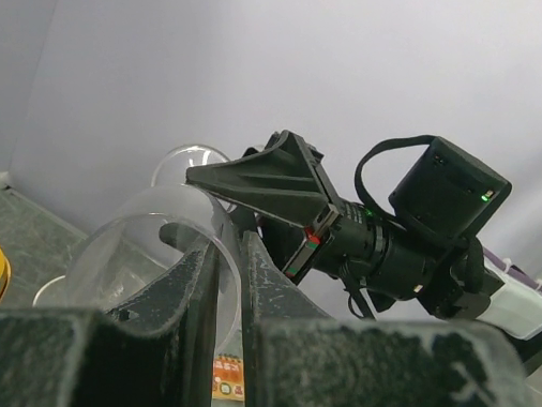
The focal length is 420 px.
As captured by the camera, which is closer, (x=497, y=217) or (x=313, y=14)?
(x=313, y=14)

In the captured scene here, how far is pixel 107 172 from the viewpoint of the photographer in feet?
2.719

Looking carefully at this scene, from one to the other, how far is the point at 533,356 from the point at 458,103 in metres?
0.400

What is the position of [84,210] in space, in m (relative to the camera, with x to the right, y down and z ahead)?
(-0.398, 0.015, 0.872)

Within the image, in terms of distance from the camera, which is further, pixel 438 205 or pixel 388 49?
pixel 388 49

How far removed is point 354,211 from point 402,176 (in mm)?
492

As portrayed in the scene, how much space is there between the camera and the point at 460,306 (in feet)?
1.102

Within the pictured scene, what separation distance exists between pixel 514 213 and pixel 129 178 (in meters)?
0.727

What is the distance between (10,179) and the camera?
0.875m

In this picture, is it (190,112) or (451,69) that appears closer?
(451,69)

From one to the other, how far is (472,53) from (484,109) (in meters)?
0.096

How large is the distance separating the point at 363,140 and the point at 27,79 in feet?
2.079

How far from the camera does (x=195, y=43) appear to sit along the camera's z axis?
70.6cm

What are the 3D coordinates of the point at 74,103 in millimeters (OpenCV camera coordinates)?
(-378, -193, 780)

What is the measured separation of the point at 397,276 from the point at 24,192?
2.794 feet

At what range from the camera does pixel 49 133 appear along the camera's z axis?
0.814 meters

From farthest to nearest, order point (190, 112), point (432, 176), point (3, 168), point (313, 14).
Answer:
point (3, 168), point (190, 112), point (313, 14), point (432, 176)

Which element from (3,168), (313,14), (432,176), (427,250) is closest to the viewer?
(432,176)

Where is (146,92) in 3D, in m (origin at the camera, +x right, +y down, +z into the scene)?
(-0.229, -0.203, 0.752)

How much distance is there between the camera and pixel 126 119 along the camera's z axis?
2.549 feet

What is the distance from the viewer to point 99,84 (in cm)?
75.9

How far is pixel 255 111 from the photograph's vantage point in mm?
740

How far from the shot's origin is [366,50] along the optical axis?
68.3 centimetres
